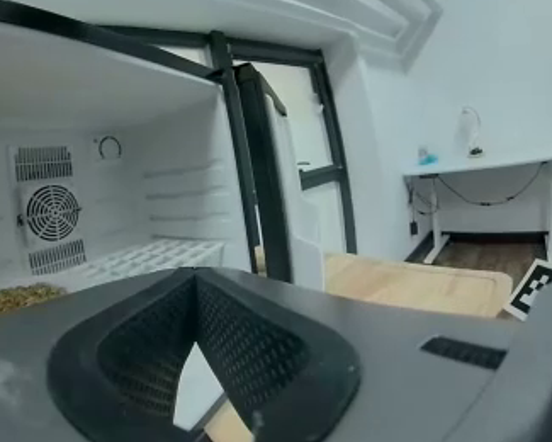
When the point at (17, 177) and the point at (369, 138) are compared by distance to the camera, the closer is the point at (17, 177).
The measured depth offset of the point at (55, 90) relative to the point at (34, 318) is 4.5 in.
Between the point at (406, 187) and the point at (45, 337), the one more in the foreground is the point at (45, 337).
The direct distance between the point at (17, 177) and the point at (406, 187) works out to 92.5 in.
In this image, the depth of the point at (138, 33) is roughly 32.2 in.
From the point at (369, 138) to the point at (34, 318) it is 75.2 in.
